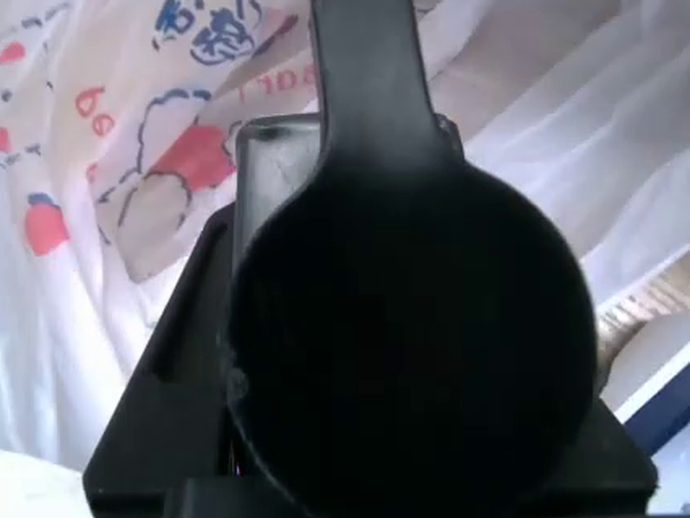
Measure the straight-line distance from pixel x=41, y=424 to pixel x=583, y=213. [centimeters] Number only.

21.8

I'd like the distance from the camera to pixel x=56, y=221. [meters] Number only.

0.211

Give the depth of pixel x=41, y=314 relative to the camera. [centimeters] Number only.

17.9

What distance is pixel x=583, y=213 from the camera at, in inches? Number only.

9.1

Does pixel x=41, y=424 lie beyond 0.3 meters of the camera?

No.

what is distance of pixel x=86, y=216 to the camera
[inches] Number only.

8.9

